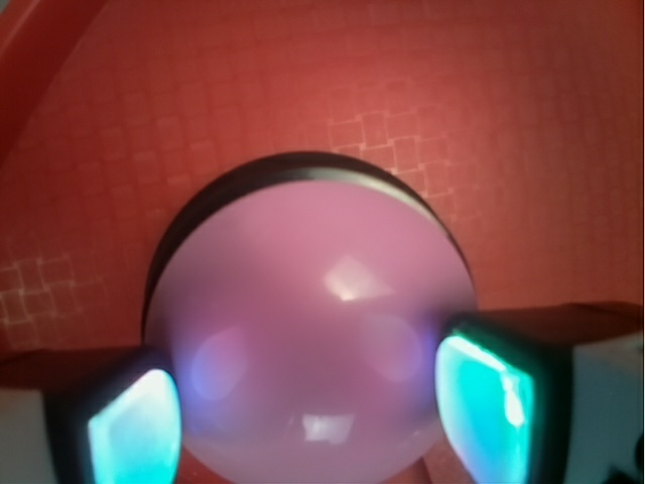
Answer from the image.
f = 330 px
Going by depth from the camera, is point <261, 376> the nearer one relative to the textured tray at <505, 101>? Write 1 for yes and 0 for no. 1
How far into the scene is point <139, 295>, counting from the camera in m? 0.094 metres.
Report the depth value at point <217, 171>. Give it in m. 0.091 metres.
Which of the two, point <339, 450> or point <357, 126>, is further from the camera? Point <357, 126>.
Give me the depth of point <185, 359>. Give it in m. 0.065 metres.
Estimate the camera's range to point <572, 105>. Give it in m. 0.094 metres.
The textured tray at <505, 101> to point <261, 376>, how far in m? 0.100 metres.
